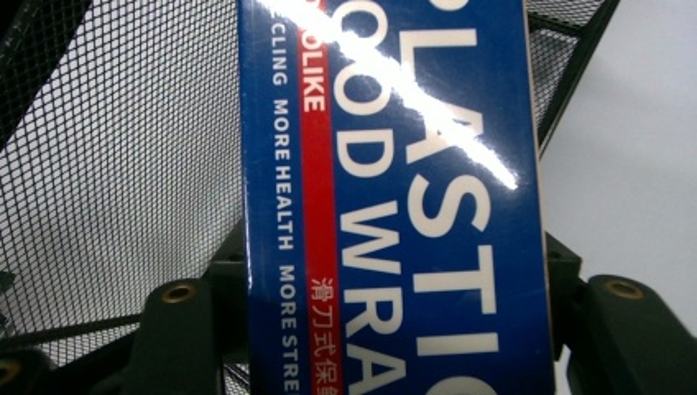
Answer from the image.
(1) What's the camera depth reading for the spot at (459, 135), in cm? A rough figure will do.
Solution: around 6 cm
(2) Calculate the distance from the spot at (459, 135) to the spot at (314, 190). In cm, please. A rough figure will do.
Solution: around 3 cm
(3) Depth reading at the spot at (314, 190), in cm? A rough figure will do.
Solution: around 6 cm
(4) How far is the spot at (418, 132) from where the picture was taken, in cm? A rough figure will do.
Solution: around 6 cm
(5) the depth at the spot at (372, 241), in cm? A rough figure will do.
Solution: around 6 cm
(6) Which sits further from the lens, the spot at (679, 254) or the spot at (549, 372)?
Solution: the spot at (679, 254)
